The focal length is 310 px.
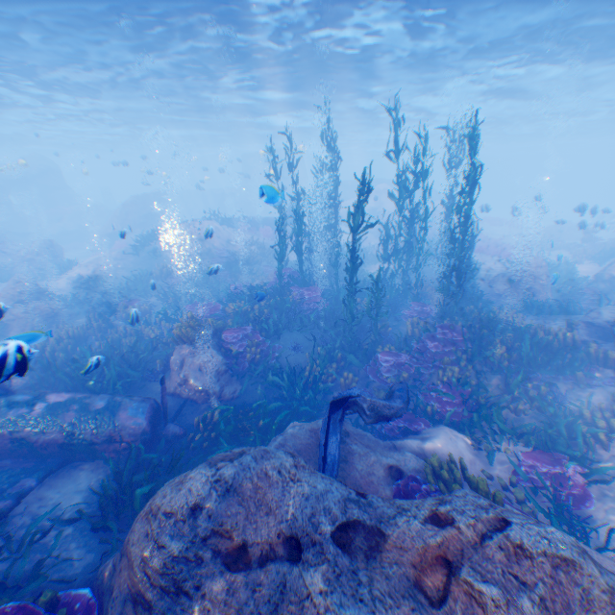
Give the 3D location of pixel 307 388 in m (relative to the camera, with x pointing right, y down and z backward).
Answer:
(-0.02, 2.62, -9.94)

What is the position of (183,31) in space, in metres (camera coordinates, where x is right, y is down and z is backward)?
(-5.87, -13.03, -14.51)

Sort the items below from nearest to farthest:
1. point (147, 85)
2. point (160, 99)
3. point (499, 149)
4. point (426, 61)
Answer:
1. point (426, 61)
2. point (147, 85)
3. point (160, 99)
4. point (499, 149)

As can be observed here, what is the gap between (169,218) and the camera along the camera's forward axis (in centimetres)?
3481

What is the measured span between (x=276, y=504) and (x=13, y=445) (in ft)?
20.9

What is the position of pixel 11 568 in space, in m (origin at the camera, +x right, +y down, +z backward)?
(-4.58, 4.03, -4.75)

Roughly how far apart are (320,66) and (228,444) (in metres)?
21.9

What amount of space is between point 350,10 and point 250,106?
55.7 ft

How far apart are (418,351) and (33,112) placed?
3859 centimetres

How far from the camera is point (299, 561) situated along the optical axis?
3.61 m

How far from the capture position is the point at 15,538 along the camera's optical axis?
211 inches

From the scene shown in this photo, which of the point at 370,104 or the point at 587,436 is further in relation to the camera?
the point at 370,104

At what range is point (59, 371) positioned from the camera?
8.79 metres

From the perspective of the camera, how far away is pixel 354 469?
19.6 ft

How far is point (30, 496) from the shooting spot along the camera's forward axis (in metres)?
6.12

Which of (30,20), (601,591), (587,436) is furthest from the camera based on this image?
(30,20)

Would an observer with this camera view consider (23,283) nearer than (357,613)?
No

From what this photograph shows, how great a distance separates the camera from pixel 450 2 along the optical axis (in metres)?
12.8

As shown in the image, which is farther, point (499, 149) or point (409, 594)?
point (499, 149)

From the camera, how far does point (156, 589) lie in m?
3.69

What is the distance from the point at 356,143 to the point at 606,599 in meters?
59.5

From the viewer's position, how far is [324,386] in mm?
10102

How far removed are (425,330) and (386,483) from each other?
20.1 feet
